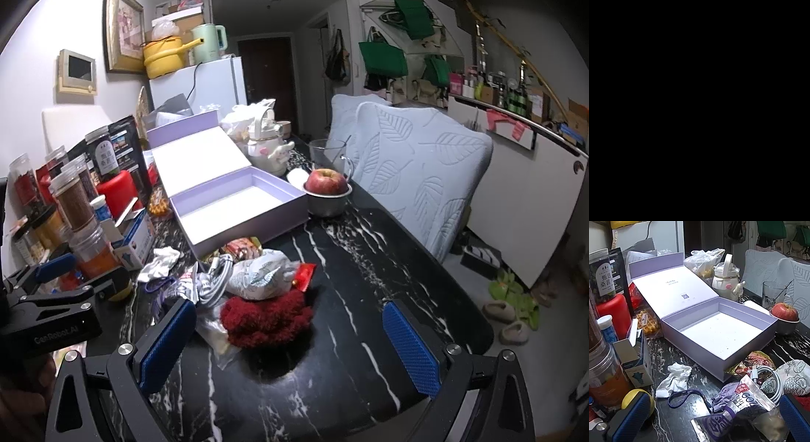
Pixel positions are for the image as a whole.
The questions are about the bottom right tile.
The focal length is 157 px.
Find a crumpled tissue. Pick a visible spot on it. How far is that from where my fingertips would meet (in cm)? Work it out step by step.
Where the fingertips would meet: pixel (713, 388), depth ≈ 13.1 cm
Crumpled tissue: pixel (676, 376), depth ≈ 29.6 cm
Ahead = object depth - fingertip depth = 29.6 - 13.1 = 16.5 cm
Right of the fingertips ≈ -7.2 cm
Down from the fingertips ≈ 2.2 cm
Straight-line distance = √(ahead² + right² + down²) = √(16.5² + (-7.2)² + 2.2²) = 18.1 cm
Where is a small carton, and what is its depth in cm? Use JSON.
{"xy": [635, 358], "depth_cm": 25.0}
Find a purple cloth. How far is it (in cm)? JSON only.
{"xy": [724, 394], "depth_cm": 24.9}
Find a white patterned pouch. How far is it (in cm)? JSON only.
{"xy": [796, 377], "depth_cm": 20.8}
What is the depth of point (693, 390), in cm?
28.8
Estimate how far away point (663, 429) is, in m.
0.23
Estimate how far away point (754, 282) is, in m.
0.99
